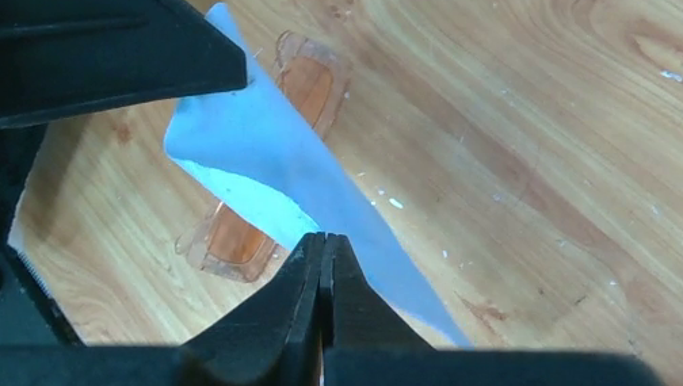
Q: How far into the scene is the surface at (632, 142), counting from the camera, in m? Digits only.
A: 0.283
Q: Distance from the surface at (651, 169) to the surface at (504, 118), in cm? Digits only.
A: 7.5
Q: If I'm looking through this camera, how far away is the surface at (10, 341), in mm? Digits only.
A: 405
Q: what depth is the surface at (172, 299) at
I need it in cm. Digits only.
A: 36.8
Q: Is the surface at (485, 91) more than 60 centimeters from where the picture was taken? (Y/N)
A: N.
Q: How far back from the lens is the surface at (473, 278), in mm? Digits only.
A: 304
